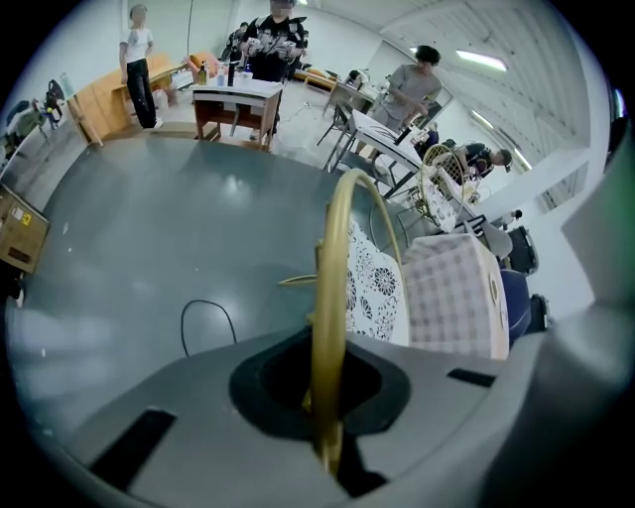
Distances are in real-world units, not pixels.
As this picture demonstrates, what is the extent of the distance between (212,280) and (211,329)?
24.2cm

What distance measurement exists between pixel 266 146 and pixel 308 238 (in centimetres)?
114.7

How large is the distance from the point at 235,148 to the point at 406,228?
1704 mm

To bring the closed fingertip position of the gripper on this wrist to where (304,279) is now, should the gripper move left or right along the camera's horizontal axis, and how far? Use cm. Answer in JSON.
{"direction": "left", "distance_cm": 6.7}

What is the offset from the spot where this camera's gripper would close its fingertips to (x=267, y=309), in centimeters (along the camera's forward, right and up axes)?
(58.9, -24.4, -22.2)

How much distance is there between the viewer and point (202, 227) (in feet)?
2.37

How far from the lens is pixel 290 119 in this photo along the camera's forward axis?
1.88 metres

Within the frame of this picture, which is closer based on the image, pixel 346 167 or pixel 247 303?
pixel 247 303

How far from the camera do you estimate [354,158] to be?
4.040 feet

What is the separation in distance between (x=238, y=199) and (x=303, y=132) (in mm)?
1771

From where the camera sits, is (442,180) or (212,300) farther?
(442,180)

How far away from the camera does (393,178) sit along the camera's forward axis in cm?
136.2

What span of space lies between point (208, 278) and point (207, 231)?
0.26 metres

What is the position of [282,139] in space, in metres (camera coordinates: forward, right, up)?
(1.373, -0.354, 1.247)

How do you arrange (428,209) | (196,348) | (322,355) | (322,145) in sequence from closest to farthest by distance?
1. (322,355)
2. (196,348)
3. (428,209)
4. (322,145)

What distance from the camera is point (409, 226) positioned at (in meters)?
1.36

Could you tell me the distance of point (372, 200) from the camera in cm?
129.0

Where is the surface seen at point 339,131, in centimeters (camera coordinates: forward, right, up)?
(219.8, 44.2, 217.7)

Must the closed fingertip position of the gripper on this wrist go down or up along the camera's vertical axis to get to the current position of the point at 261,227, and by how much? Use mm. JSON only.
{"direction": "up", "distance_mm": 206}

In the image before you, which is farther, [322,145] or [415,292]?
[322,145]

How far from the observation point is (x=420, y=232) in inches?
55.46

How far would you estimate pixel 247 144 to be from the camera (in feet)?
3.98

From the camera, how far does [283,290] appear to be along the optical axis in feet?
2.48

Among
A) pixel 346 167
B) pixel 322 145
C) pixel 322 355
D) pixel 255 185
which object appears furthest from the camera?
pixel 322 145

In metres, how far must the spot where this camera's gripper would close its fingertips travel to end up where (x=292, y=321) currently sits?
0.68

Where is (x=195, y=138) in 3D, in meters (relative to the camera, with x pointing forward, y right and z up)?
(1.036, -1.199, 1.167)

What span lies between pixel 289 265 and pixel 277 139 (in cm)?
142.5
